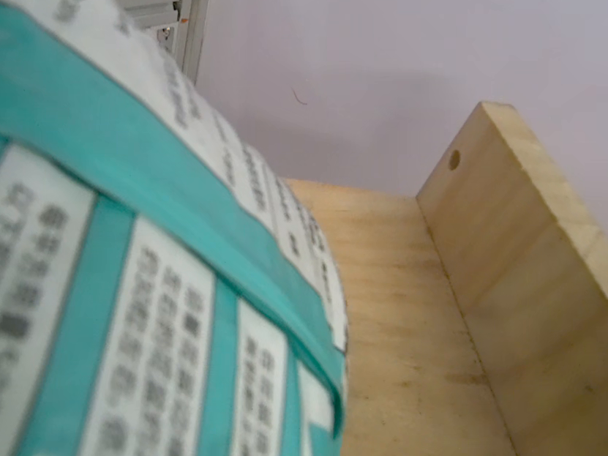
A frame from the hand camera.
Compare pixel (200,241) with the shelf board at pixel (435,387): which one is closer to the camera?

Pixel (200,241).

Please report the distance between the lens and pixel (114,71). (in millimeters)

63 millimeters.

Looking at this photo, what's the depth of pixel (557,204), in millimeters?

179 millimeters.

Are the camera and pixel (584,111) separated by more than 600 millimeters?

Nope.

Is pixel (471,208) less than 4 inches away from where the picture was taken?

Nope.

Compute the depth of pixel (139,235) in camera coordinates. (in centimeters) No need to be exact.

6 centimeters.

